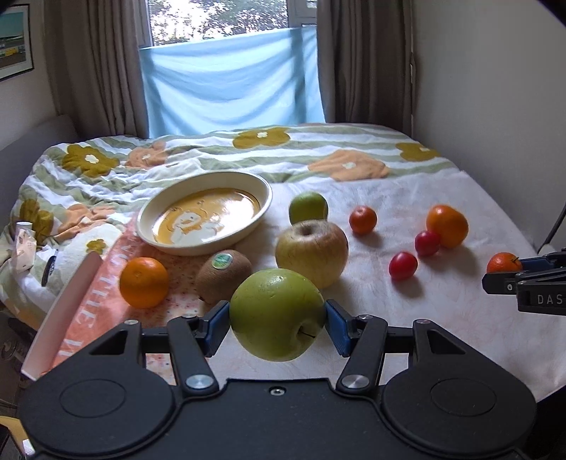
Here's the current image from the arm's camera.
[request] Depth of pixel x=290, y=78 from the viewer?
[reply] 139.0 cm
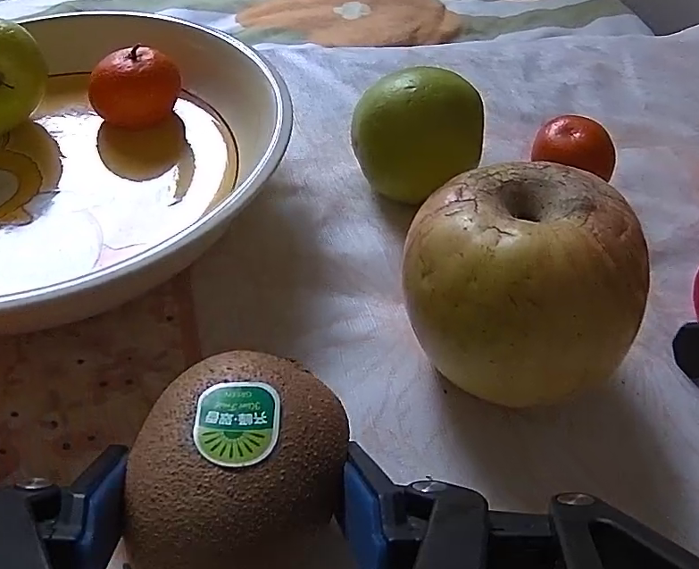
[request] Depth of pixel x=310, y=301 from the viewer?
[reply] 21.6 cm
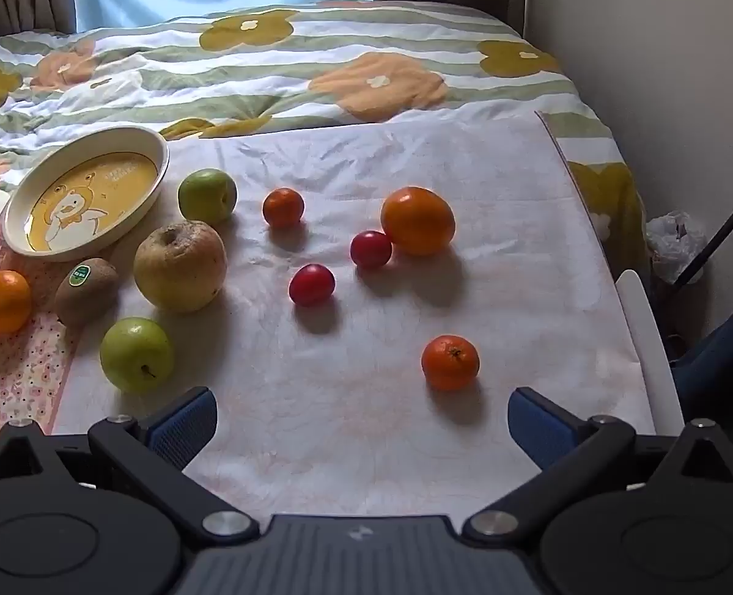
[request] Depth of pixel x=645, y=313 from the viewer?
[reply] 30.9 cm
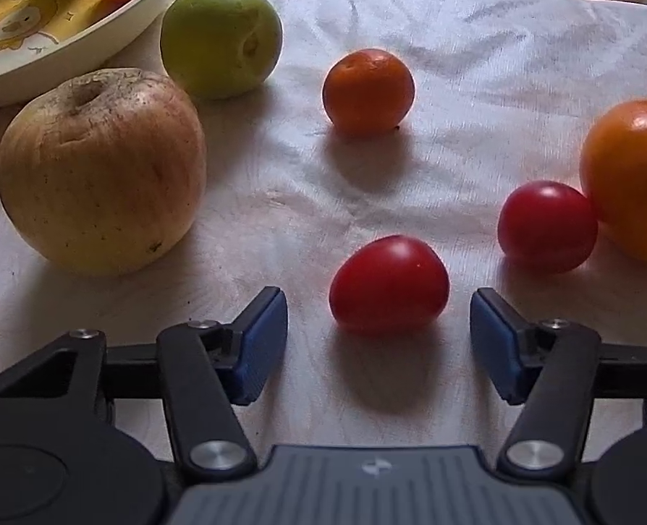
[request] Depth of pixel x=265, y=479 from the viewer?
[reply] 5.9 cm
